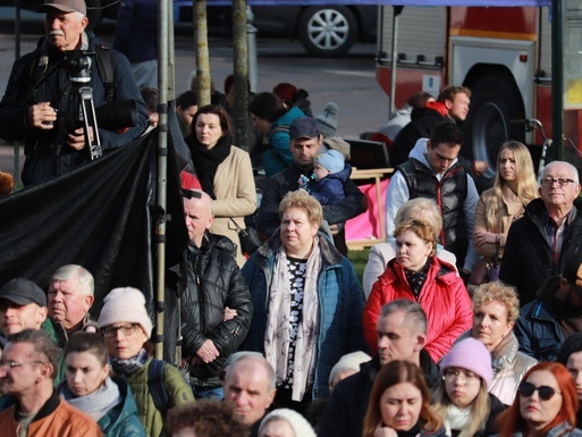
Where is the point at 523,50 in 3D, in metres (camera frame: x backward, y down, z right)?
(-35.74, -1.86, 2.58)

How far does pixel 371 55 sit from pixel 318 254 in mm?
42347

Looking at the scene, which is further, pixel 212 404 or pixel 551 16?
pixel 551 16

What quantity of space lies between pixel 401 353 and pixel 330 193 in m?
7.00

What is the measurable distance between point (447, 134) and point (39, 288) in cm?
611

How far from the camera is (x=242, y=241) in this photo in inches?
889

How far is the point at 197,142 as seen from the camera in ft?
73.5

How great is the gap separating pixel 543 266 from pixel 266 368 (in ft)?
17.0

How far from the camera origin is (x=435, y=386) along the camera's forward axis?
15.4m

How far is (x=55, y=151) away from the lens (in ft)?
60.0

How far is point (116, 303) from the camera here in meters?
15.8

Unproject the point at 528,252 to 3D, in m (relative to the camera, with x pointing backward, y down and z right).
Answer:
(-19.81, 0.21, 1.46)

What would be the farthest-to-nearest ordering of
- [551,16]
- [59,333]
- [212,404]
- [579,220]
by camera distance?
[551,16]
[579,220]
[59,333]
[212,404]

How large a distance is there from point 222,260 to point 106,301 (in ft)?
7.65

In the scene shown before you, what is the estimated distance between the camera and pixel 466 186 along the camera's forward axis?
22241mm

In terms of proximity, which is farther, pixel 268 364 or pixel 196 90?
pixel 196 90

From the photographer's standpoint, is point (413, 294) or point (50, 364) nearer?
point (50, 364)

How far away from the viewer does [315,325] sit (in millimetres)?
18246

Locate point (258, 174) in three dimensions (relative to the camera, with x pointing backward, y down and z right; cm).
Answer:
(-2959, -41, -30)

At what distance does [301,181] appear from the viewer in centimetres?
2227

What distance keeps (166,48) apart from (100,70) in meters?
1.63

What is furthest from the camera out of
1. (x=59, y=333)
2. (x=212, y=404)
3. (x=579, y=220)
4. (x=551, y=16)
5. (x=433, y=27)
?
(x=433, y=27)

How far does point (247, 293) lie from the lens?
18.3 metres
